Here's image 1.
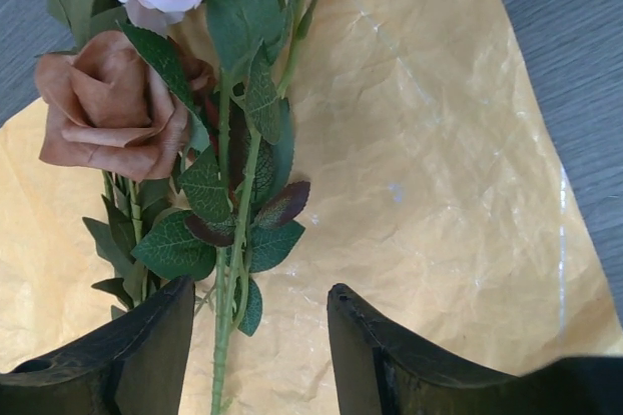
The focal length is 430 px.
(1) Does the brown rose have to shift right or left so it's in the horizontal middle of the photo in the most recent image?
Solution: Right.
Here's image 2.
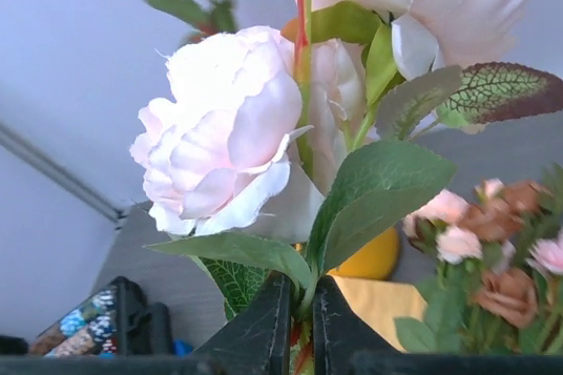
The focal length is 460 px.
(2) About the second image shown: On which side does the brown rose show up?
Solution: Right.
